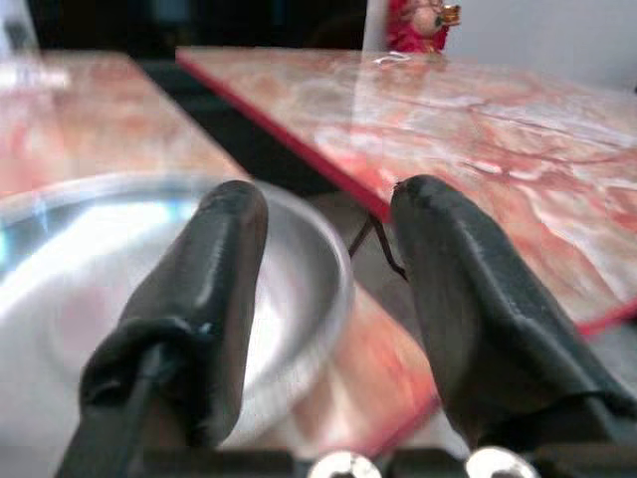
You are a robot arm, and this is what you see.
[request] what depth is the plate seen at (x=290, y=259) at
[reply] Depth: 21.3 cm.
[request] what depth is the surface at (x=261, y=316) at
[reply] Depth: 18.8 cm.
[request] what depth is the surface at (x=80, y=203) at
[reply] Depth: 23.0 cm.
[request] what depth is the surface at (x=132, y=410) at
[reply] Depth: 6.1 cm.
[request] what depth is the surface at (x=589, y=234) at
[reply] Depth: 31.5 cm.
[request] what depth is the surface at (x=17, y=163) at
[reply] Depth: 30.7 cm.
